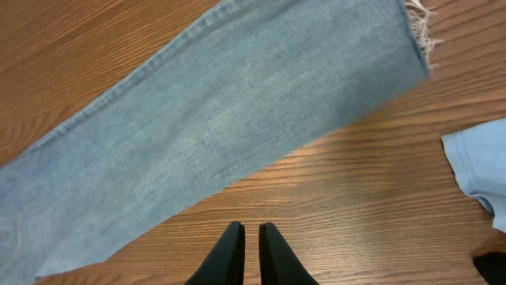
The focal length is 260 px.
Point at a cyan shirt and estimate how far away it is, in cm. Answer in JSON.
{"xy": [478, 171], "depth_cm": 22.7}
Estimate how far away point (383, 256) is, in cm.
27.1
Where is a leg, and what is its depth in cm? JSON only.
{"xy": [221, 119], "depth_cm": 30.5}
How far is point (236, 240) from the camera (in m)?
0.08
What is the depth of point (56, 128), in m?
0.40
